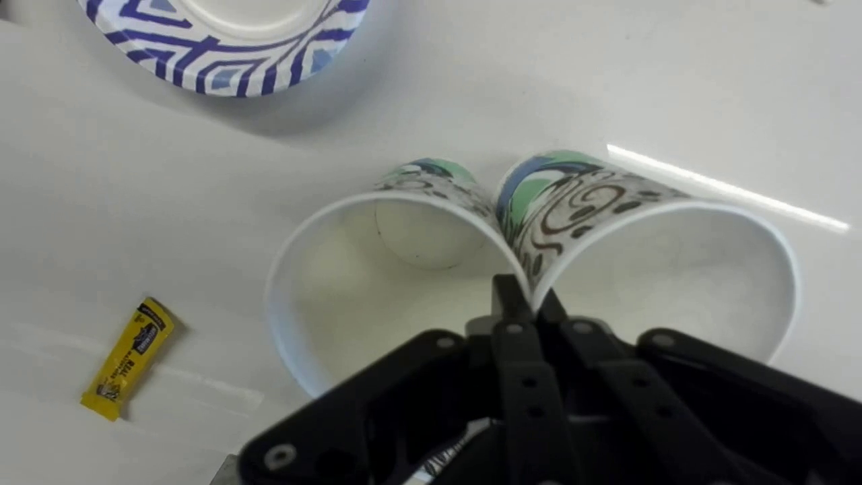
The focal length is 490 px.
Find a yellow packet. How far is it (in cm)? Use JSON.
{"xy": [127, 360], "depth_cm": 33.0}
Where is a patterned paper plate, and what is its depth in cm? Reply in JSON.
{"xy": [270, 64], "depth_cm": 22.8}
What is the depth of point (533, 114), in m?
0.26
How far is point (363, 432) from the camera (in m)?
0.09
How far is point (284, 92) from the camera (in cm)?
26.3
